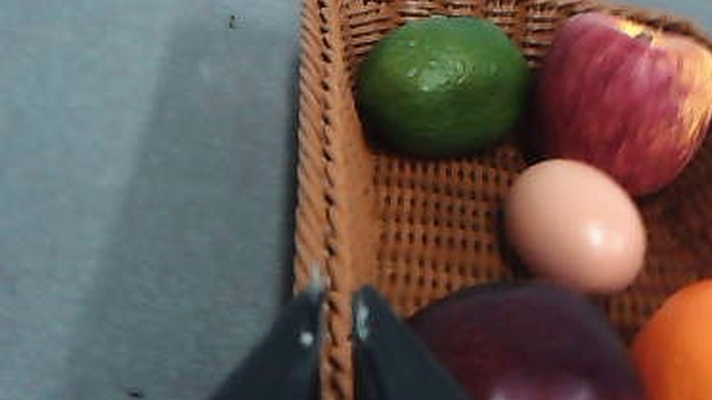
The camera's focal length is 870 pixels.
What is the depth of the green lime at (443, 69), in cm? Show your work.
Real size: about 5.8 cm
Edges: (443, 16), (443, 157)
Apparent size = 157 - 16 = 141 px
Depth = focal length * real size / apparent size = 870 * 5.8 / 141 = 35.8 cm
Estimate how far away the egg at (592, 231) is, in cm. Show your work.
Real size: about 5.0 cm
Edges: (506, 201), (645, 250)
Apparent size = sqrt((645 - 506)^2 + (250 - 201)^2) = 147 px
Depth = focal length * real size / apparent size = 870 * 5.0 / 147 = 29.6 cm
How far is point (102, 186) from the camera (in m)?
0.333
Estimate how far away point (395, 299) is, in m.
0.294
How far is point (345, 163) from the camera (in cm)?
27.1
